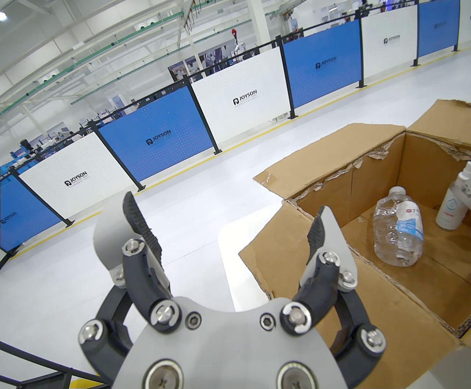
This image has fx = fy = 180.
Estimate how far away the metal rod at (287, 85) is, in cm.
249.6
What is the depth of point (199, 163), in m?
2.78
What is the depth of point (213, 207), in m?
1.79
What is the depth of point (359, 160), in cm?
35.5
